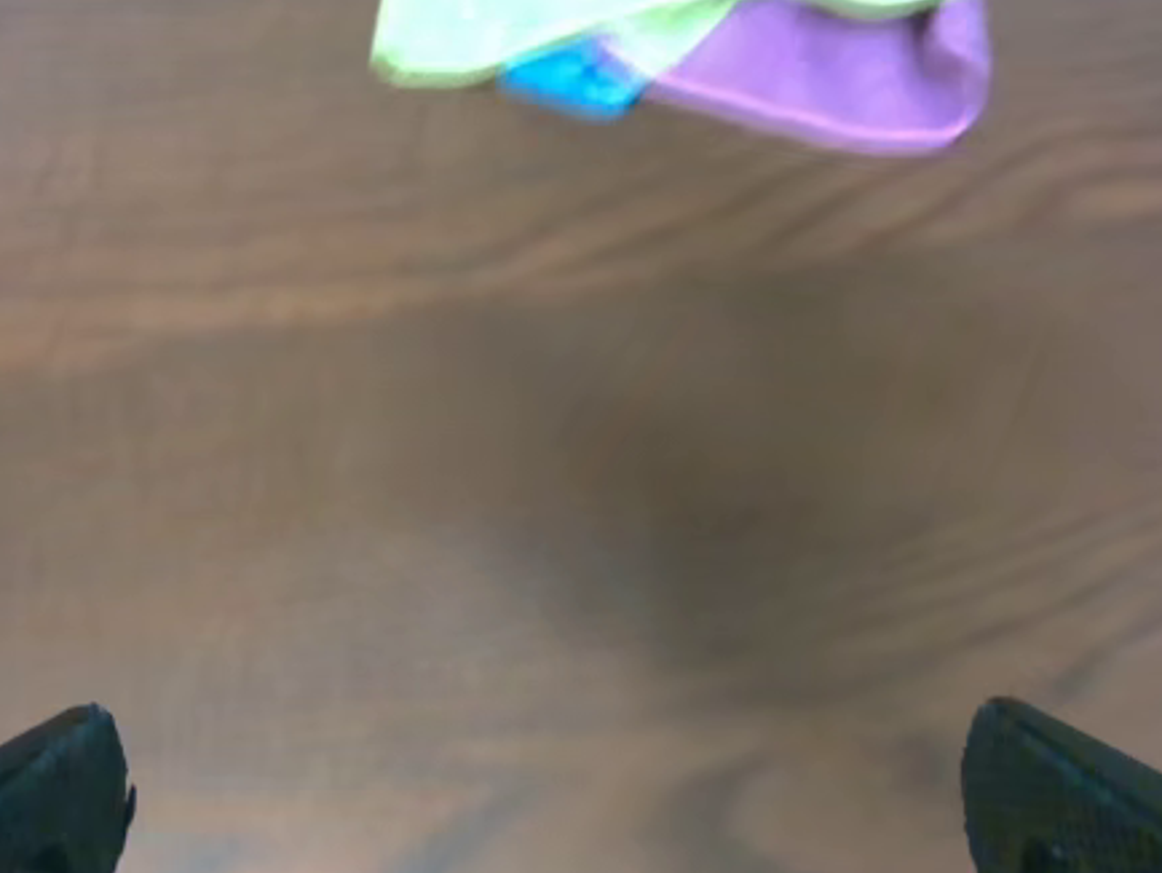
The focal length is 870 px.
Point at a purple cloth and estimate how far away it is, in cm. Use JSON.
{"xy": [874, 87], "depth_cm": 36.4}
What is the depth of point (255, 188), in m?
0.364
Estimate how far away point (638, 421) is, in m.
0.318
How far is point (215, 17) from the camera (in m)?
0.405
